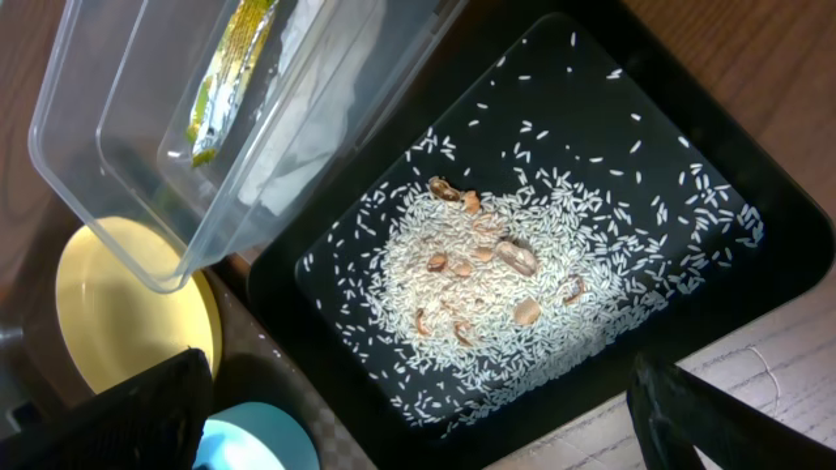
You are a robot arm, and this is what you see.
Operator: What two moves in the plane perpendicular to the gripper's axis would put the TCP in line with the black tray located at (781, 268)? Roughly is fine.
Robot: 0.18 metres to the right, then 0.03 metres down
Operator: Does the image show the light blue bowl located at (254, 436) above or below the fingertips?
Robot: below
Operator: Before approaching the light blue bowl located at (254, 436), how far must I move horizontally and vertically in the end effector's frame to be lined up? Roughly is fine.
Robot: 0.11 metres to the left, then 0.18 metres down
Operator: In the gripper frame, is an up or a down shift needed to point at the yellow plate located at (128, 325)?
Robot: down
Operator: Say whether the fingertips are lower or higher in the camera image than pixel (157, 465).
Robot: higher
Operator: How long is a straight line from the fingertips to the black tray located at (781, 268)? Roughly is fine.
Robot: 0.21 metres
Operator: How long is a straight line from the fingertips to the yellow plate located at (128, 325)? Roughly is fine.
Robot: 0.39 metres
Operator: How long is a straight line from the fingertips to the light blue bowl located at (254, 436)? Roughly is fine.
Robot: 0.25 metres
